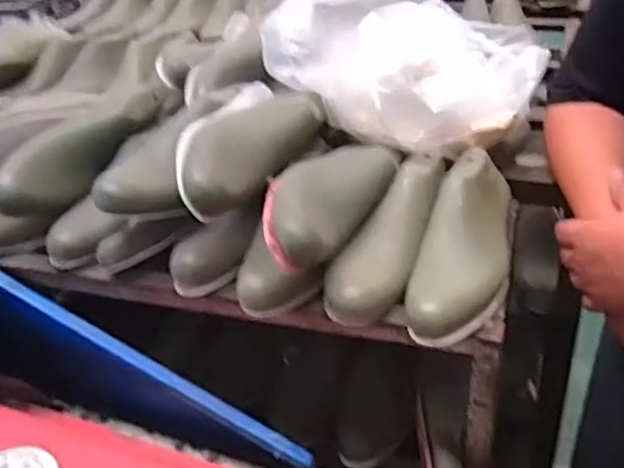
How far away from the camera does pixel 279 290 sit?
683 mm

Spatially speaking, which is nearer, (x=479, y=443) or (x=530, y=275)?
(x=479, y=443)

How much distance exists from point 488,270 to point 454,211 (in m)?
0.076

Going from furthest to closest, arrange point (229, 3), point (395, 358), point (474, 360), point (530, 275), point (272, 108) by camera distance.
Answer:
point (229, 3), point (530, 275), point (395, 358), point (272, 108), point (474, 360)

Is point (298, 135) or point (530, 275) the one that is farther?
point (530, 275)

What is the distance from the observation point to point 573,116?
2.620 feet

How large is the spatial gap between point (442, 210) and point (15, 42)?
2.731ft

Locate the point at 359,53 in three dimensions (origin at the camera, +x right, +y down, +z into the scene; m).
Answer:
(0.057, -0.212, 0.755)

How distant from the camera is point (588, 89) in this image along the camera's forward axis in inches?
32.08

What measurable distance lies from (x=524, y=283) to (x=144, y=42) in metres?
0.740

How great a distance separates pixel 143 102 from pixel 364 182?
0.361 m

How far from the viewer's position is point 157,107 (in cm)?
89.5

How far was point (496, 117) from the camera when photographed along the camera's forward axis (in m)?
0.803

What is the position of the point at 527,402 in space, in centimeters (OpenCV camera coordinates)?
(33.8, 25.9, 103.3)

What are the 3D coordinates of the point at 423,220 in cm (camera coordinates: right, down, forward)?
(12.7, -1.7, 73.6)

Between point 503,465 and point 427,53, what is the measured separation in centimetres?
69.6

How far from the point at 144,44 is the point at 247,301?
2.067 ft

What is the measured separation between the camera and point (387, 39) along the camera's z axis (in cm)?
76.0

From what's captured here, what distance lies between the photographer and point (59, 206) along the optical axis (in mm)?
795

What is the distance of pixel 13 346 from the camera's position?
84.6cm

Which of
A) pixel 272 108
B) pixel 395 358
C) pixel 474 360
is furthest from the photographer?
pixel 395 358

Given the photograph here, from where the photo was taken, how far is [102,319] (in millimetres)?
968

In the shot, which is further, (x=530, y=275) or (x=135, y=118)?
(x=530, y=275)
